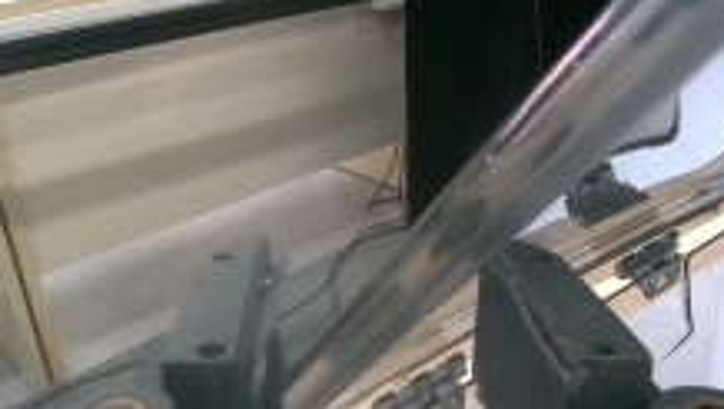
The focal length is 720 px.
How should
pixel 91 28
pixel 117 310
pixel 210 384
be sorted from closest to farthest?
pixel 210 384
pixel 91 28
pixel 117 310

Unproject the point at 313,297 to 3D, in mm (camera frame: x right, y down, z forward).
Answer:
(-117, 222, 1697)

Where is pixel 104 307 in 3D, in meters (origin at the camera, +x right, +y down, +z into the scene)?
(-0.614, 0.245, 1.657)

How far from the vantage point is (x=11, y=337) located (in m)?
1.392

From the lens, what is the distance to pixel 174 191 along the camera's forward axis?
1.465 meters

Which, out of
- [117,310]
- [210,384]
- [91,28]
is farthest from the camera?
[117,310]

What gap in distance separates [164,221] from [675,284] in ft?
4.362

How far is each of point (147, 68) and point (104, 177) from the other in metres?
0.224

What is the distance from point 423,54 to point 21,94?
0.703 meters

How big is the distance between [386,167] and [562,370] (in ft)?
6.533

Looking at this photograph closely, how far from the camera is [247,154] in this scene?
1.556 meters

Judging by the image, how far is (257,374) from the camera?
0.080 m

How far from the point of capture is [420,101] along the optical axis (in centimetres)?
134.1

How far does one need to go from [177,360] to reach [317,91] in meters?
1.579

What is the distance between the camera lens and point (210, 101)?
145.5cm

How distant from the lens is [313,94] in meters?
1.627

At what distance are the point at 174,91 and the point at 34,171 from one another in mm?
306

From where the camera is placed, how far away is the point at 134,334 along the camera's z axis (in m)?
1.571

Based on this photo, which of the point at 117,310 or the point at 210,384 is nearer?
the point at 210,384

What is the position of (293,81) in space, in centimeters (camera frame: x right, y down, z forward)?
(-15.2, -26.5, 158.0)

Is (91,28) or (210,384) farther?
(91,28)

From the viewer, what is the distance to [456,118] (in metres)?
1.396
